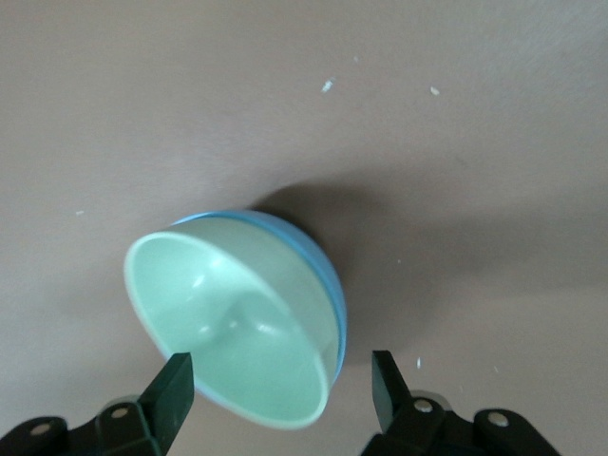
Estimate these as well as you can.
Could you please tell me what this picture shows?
The picture shows a pale green bowl nested inside a blue one, tipped towards the camera on a plain greyish surface, with two black gripper fingers at the bottom edge.
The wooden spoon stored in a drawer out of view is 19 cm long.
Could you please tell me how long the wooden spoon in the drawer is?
It is 19 cm long.
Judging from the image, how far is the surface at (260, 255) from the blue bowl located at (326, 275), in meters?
About 0.04 m apart.
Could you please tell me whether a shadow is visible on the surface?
Yes, a shadow is visible.
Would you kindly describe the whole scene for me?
Two nested bowls, a pale green one inside a blue one, sit tilted on a plain greyish-beige surface with a few small white specks scattered over it. A soft shadow stretches from them towards the right. Two black gripper fingers reach in from the bottom of the view.
